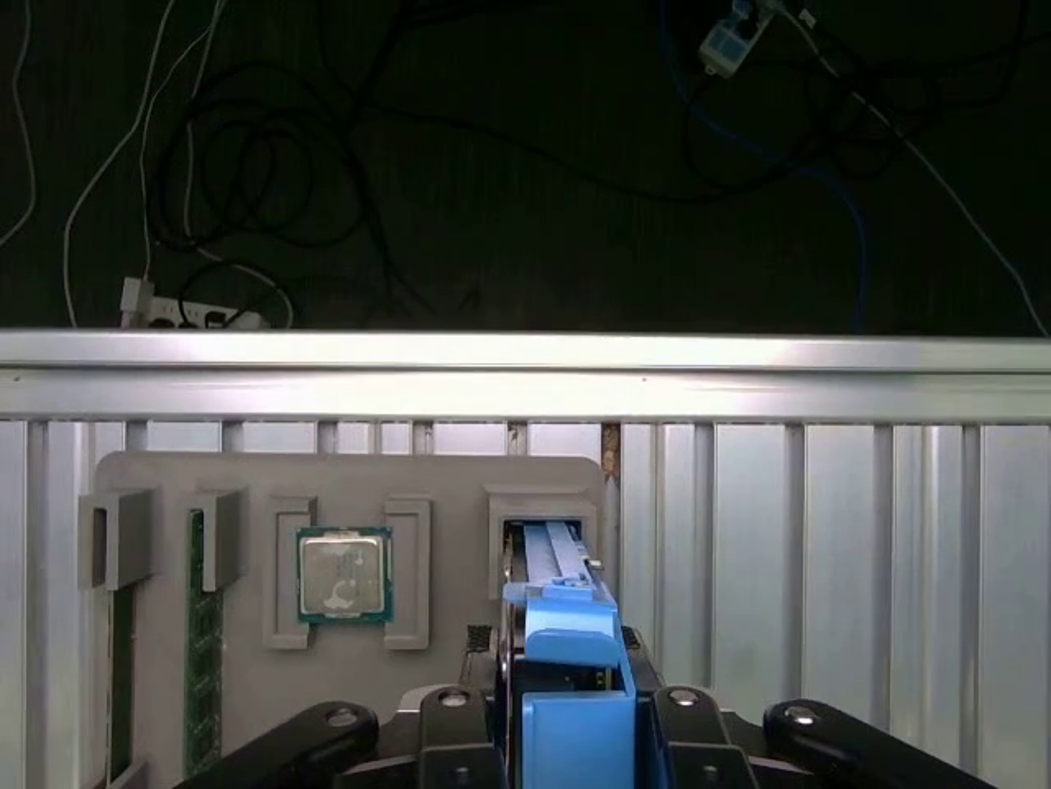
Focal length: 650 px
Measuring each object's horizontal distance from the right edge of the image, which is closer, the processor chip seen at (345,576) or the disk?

the disk

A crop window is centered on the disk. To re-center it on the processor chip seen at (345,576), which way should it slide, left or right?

left

